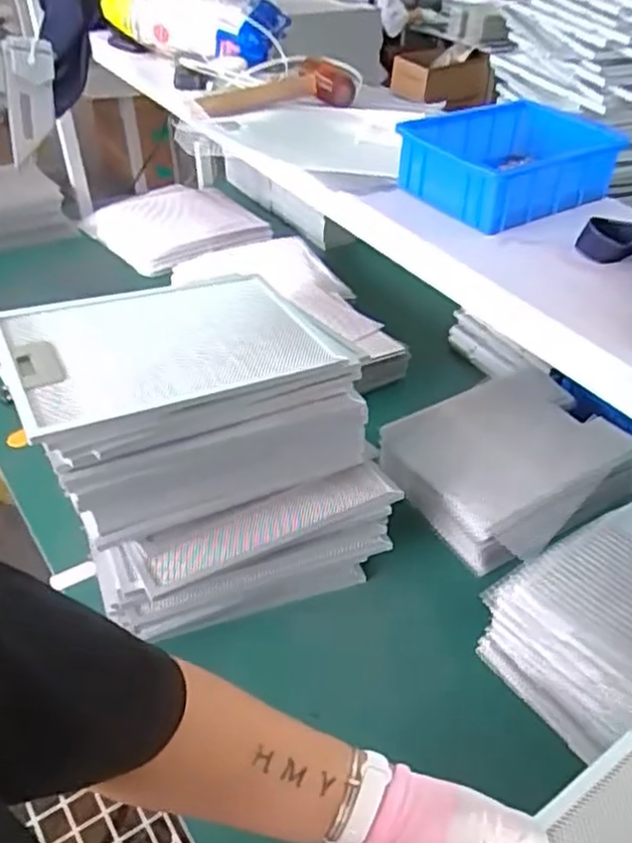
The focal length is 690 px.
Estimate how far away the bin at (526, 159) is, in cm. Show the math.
Endpoints: (397, 184), (628, 142)
Actual span ≈ 29.4 cm
Span in pixels = √((628 − 397)² + (184 − 142)²) = 235 px
Distance = focal length × actual span ÷ span in pixels = 690 × 29.4 ÷ 235 = 86.3 cm
